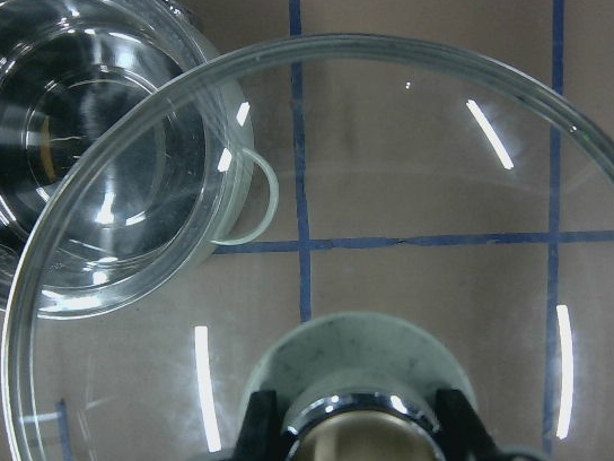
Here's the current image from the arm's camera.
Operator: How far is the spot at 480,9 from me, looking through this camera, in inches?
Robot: 18.1 in.
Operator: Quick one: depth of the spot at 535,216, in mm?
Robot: 483 mm.
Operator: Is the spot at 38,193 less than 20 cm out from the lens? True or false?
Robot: False.
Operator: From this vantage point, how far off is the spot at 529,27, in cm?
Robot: 46.1 cm.
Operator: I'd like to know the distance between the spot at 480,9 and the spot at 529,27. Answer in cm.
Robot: 4.8 cm.
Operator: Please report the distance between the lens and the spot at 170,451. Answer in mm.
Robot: 507 mm.
